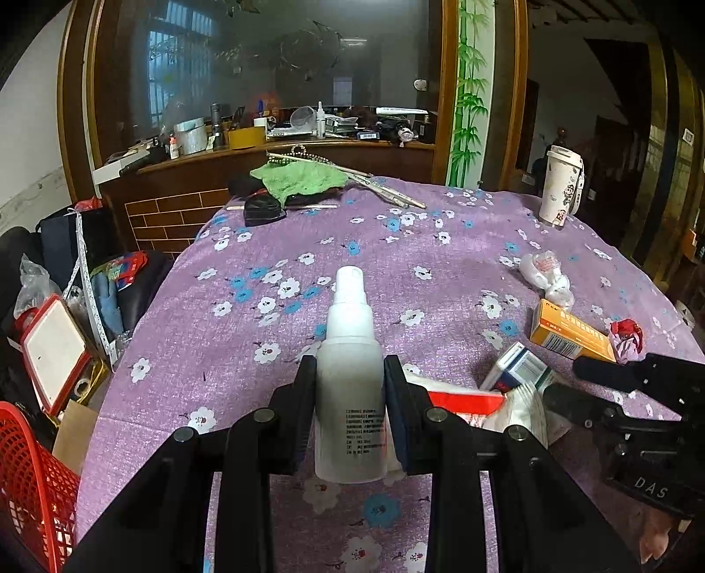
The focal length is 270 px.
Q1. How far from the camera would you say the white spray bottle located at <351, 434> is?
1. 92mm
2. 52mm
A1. 1

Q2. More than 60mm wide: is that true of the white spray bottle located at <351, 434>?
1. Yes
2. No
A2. 2

